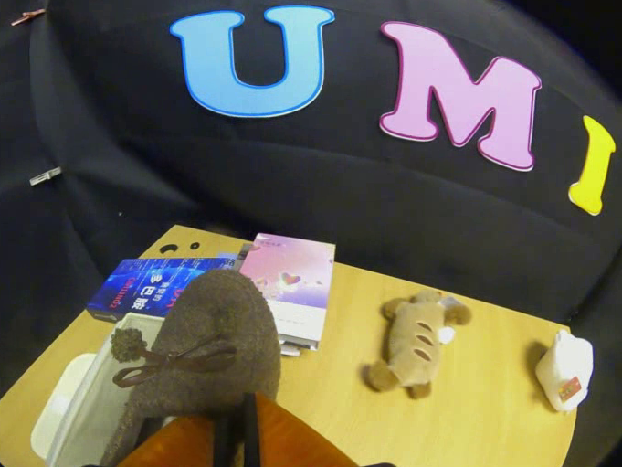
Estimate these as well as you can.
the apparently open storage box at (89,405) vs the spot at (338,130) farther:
the spot at (338,130)
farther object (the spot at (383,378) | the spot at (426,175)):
the spot at (426,175)
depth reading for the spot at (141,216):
84 centimetres
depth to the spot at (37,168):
62 centimetres
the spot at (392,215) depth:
67 centimetres
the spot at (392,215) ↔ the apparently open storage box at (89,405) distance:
68 centimetres
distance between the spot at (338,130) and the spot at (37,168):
87 centimetres
